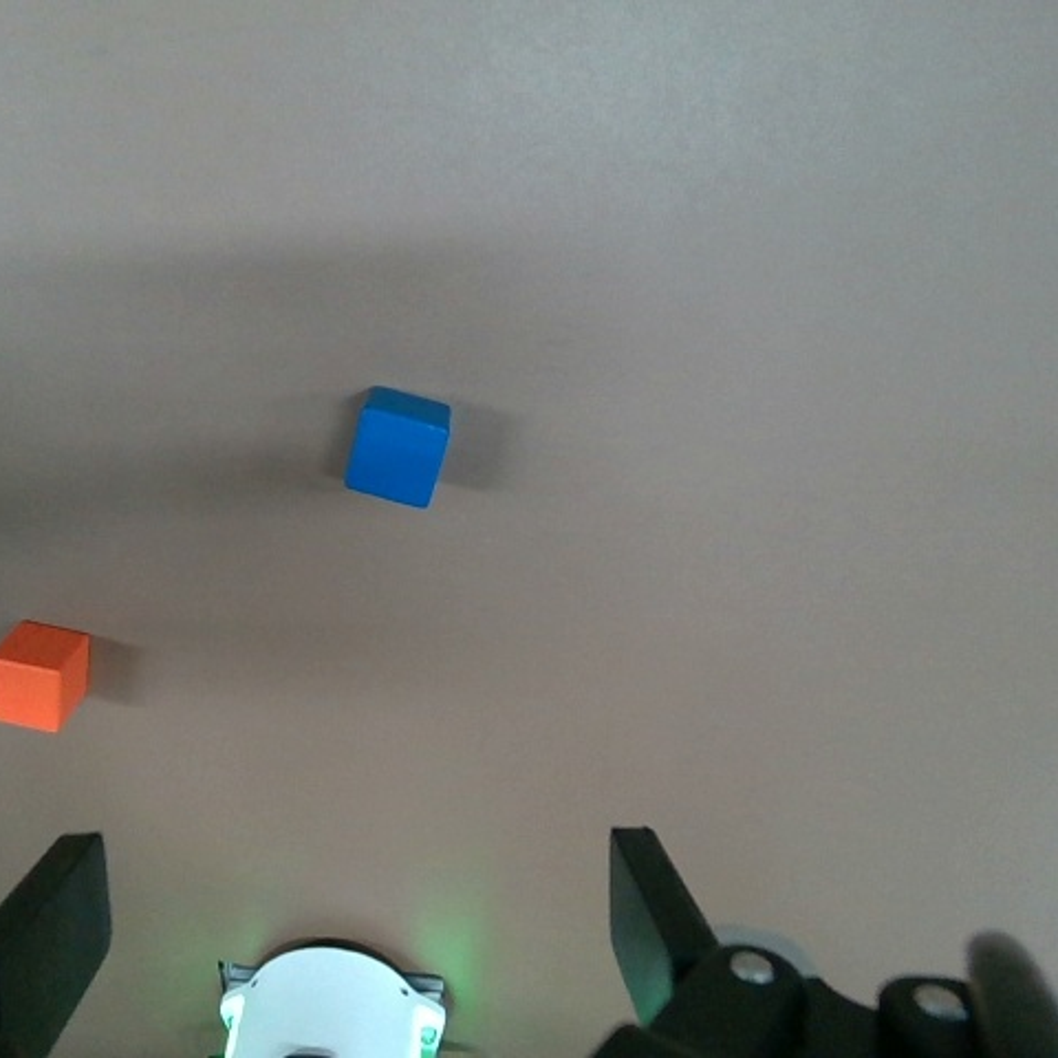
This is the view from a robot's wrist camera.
(1) What's the straight distance from the blue block @ x=402, y=430 over to the red block @ x=40, y=666? Answer in a sentence.
Solution: The segment joining the blue block @ x=402, y=430 and the red block @ x=40, y=666 has a length of 0.286 m.
(2) What width must the gripper clear to close on the blue block @ x=402, y=430? Answer in a sentence.
Solution: The span of the blue block @ x=402, y=430 from edge to edge is 0.049 m.
(3) please estimate depth for the blue block @ x=402, y=430
Answer in a sentence.
Solution: From where the picture was taken, the blue block @ x=402, y=430 is about 0.469 m away.
